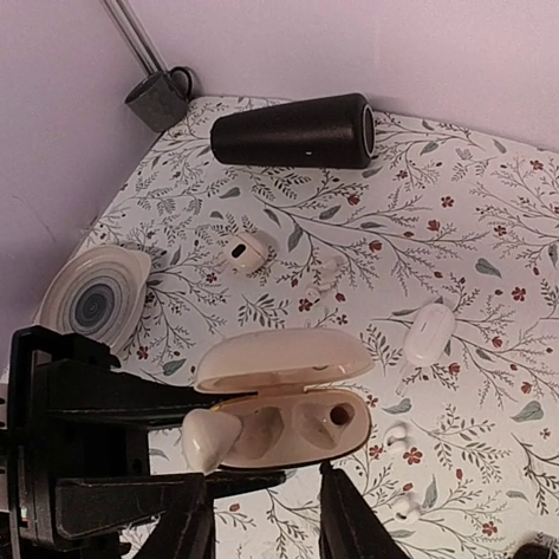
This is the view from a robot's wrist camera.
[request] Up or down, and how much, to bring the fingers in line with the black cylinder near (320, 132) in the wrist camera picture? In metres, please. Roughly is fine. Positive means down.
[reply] -0.05
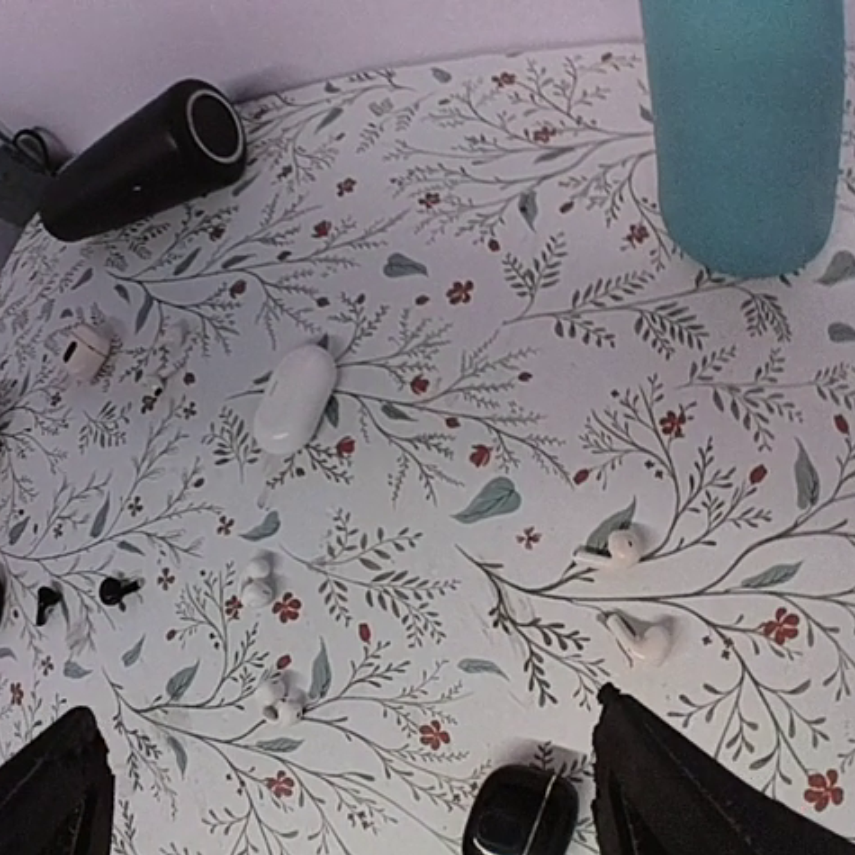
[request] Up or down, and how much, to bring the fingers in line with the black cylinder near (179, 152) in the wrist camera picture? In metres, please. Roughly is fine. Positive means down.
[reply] -0.10
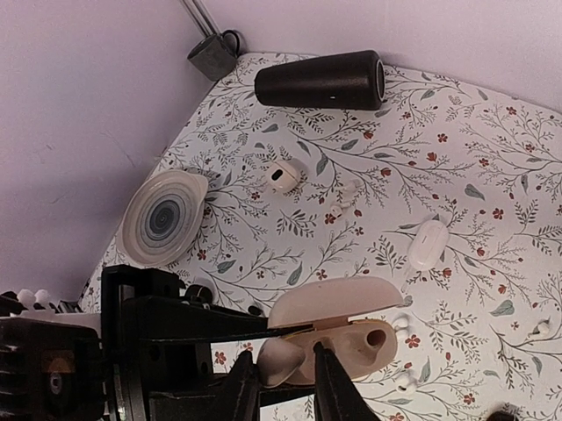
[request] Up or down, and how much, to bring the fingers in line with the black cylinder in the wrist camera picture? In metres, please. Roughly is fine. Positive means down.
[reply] -0.08
